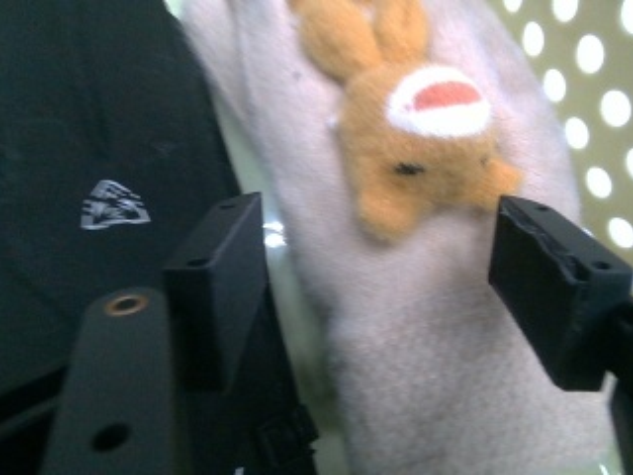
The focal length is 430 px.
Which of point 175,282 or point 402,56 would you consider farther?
point 402,56

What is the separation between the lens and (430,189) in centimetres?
10.2

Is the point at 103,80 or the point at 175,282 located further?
the point at 103,80

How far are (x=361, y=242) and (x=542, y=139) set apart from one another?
5.9cm

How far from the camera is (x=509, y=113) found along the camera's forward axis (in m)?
0.11

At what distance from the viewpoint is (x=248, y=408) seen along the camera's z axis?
0.12 m

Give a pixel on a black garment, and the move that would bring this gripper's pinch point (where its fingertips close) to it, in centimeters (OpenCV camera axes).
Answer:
(60, 157), offset (-8.7, -2.3, 0.9)

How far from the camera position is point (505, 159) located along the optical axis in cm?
10.8

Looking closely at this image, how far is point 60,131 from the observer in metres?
0.12

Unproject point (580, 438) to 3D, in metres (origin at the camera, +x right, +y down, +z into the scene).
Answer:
(0.061, 0.046, 0.094)

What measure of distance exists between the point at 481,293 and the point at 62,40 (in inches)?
5.30

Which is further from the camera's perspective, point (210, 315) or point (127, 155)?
point (127, 155)

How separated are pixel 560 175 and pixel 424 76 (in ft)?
0.16

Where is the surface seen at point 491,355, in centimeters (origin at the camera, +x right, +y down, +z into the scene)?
(4.2, 2.8, 9.9)

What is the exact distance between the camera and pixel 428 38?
11.7 centimetres

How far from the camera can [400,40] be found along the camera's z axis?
0.373 ft

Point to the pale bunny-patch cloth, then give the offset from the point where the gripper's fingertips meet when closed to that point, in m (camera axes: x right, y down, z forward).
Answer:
[428,327], offset (0.008, 0.020, -0.007)

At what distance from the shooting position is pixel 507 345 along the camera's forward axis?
0.313 feet

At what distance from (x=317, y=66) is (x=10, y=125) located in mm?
83
